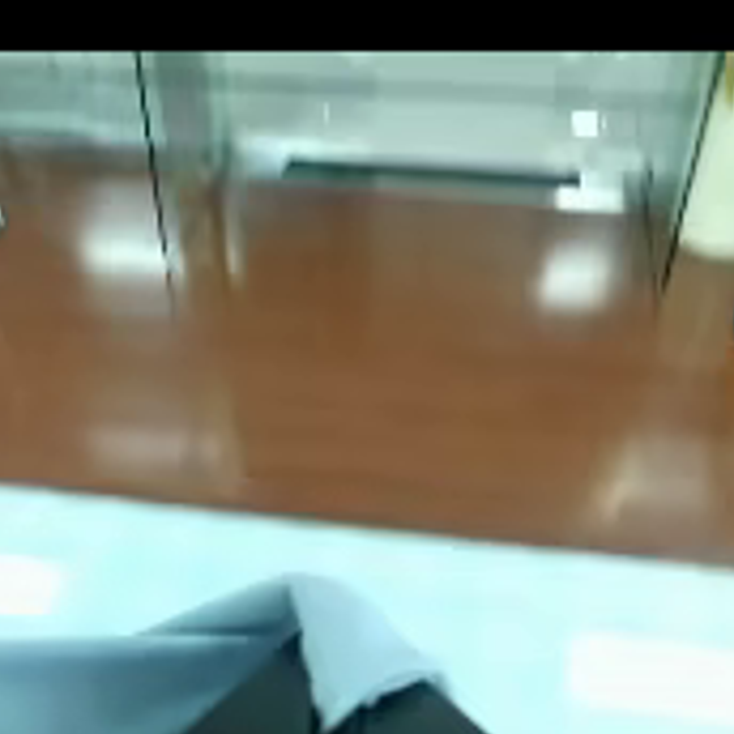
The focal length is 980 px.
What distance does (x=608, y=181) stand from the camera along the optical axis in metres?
1.232

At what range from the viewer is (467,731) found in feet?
0.458

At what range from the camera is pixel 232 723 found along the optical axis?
0.456ft

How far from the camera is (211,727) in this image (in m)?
0.137
